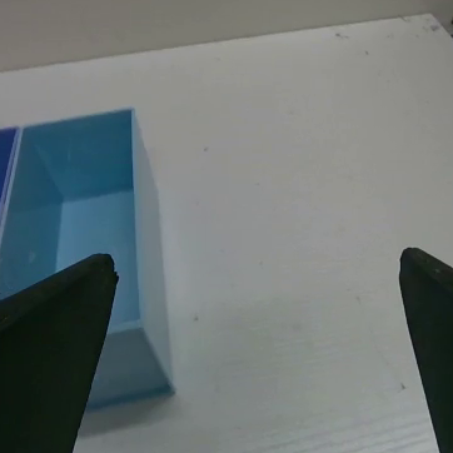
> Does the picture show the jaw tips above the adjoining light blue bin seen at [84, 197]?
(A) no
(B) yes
A
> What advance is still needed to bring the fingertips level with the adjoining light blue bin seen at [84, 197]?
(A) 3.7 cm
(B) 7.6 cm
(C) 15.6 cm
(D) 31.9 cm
C
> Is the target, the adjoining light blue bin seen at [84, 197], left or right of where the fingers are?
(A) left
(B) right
A
